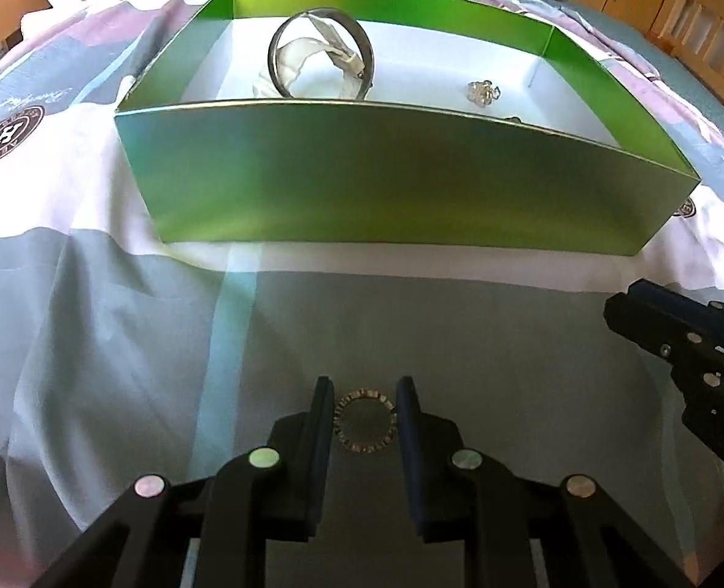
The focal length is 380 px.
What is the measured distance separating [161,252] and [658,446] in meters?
0.258

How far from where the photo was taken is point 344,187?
14.0 cm

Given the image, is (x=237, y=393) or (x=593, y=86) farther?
(x=593, y=86)

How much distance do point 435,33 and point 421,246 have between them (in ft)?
0.682

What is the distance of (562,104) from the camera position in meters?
0.254

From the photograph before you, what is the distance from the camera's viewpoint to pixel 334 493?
11.5cm

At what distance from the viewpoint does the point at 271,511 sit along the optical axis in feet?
0.213

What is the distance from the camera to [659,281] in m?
0.190

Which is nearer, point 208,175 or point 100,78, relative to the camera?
point 208,175

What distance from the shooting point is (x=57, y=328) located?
0.398 feet

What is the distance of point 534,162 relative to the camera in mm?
132

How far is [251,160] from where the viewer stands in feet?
0.407

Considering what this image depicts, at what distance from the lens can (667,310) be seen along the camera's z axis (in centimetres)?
11.8

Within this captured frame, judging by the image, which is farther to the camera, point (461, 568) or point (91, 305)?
point (91, 305)

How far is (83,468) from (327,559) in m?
0.093

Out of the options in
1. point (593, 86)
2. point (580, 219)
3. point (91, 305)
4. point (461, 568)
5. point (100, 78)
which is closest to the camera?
point (461, 568)

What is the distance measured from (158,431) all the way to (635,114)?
0.309 metres

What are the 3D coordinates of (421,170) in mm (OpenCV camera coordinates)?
(22, -46, 134)

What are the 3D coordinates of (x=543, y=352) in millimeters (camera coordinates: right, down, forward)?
(81, 26, 153)

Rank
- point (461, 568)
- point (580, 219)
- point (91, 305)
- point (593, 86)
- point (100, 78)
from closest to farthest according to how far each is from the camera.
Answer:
point (461, 568) → point (91, 305) → point (580, 219) → point (593, 86) → point (100, 78)

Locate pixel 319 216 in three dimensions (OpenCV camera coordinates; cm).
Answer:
(-1.7, -3.2, 15.3)

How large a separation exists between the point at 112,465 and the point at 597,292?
0.238 m

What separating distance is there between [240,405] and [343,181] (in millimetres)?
90
